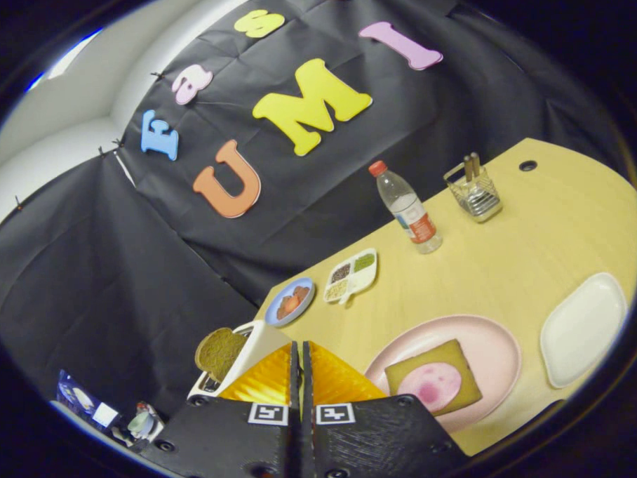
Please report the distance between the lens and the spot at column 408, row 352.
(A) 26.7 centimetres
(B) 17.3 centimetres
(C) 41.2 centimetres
(A) 26.7 centimetres
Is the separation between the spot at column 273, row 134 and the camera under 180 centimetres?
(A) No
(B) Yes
(B) Yes
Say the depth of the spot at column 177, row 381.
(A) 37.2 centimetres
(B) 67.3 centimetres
(B) 67.3 centimetres
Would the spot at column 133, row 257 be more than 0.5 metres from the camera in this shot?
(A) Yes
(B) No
(A) Yes
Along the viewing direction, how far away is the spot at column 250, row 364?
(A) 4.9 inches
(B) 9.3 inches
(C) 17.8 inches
(B) 9.3 inches
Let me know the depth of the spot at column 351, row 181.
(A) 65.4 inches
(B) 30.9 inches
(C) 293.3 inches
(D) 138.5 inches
(B) 30.9 inches
